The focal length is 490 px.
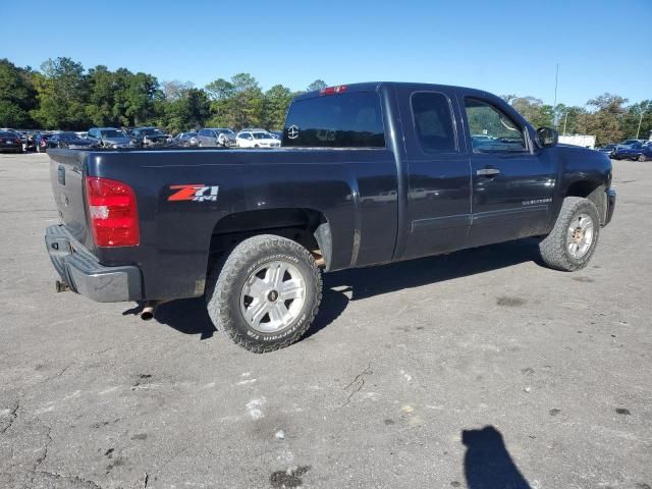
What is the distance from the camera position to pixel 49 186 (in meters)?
14.4

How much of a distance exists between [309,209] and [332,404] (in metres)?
1.41

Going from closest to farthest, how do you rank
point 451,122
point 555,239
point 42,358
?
point 42,358
point 451,122
point 555,239

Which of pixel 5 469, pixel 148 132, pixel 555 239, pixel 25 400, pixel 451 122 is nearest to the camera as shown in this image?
pixel 5 469

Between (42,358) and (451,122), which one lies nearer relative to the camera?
(42,358)

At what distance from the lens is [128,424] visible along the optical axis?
272cm

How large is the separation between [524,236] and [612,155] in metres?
39.5

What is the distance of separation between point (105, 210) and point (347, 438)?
6.16ft

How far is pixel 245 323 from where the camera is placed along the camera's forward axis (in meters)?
3.42

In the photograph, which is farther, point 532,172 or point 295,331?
point 532,172

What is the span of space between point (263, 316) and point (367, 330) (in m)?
0.91

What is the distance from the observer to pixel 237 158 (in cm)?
321

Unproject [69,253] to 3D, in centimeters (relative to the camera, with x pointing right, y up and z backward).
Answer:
(-192, -6, -367)

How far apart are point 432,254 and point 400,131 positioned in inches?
44.5

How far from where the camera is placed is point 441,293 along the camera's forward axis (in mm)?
4883

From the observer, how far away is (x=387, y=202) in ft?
12.6

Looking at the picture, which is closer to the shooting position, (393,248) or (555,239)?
(393,248)

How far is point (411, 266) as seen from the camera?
5.92 metres

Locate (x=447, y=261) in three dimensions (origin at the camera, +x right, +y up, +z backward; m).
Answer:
(1.53, -0.21, -6.15)

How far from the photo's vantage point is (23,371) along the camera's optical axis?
328cm

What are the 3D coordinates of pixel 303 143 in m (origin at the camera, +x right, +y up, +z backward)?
(-0.24, 1.05, -5.05)

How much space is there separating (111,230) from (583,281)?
15.5ft

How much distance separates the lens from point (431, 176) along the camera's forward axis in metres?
4.08
